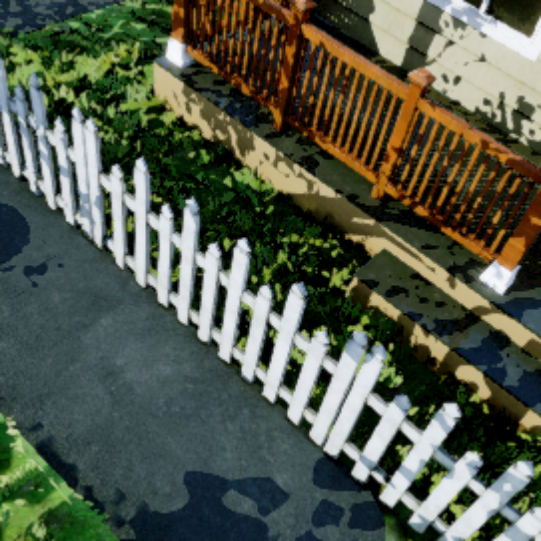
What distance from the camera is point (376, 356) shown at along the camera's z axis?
3.21m

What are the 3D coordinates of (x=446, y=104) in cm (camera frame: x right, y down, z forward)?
(169, -157, 595)

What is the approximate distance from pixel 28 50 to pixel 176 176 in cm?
204

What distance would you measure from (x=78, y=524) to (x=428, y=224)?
10.1 feet

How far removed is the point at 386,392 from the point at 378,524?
0.92 m

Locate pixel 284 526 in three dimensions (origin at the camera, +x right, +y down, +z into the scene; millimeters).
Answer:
(101, 1495, 3707)

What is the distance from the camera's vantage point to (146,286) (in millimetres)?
4615

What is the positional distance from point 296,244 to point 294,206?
1.35ft

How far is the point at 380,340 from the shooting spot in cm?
464

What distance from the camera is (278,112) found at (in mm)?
5167

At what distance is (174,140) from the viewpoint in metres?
5.55

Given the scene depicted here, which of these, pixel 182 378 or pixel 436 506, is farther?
pixel 182 378

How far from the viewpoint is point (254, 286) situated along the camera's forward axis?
184 inches

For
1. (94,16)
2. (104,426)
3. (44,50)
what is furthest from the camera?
(94,16)

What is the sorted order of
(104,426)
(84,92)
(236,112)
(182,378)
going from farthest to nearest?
1. (84,92)
2. (236,112)
3. (182,378)
4. (104,426)

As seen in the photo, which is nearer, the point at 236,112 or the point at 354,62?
the point at 354,62

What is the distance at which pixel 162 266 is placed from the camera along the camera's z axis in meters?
4.28

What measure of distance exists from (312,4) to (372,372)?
2.69 metres

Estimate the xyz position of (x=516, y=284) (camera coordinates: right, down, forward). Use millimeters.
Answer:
(1812, 105, 4503)

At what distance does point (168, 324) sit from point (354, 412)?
1.52 m

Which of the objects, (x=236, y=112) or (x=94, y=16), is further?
(x=94, y=16)

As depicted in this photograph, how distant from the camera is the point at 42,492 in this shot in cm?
365

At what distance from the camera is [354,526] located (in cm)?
376
